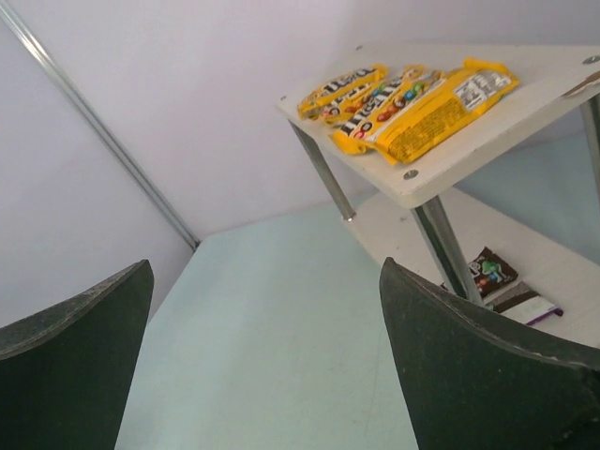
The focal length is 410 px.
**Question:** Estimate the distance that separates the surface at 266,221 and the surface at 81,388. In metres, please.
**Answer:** about 1.098 metres

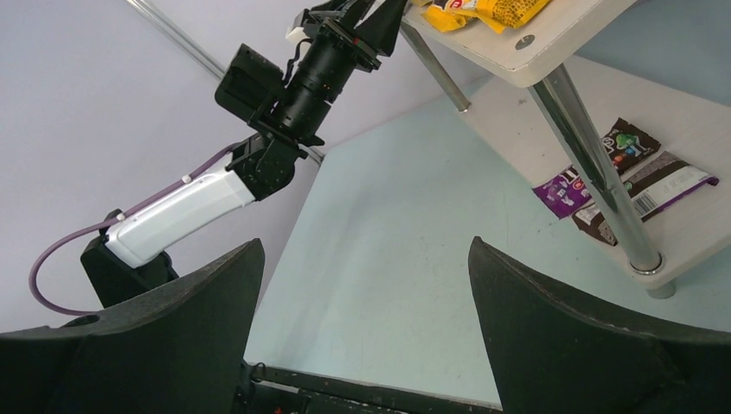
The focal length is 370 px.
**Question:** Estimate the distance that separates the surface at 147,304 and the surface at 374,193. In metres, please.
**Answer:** about 0.836 metres

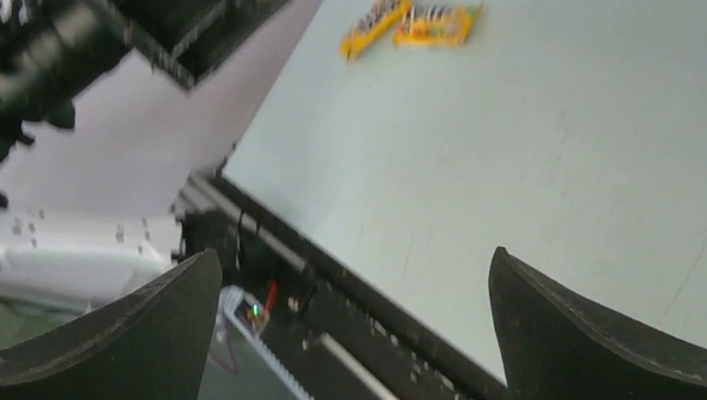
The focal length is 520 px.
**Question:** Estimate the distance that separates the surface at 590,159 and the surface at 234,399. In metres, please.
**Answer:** about 0.525 metres

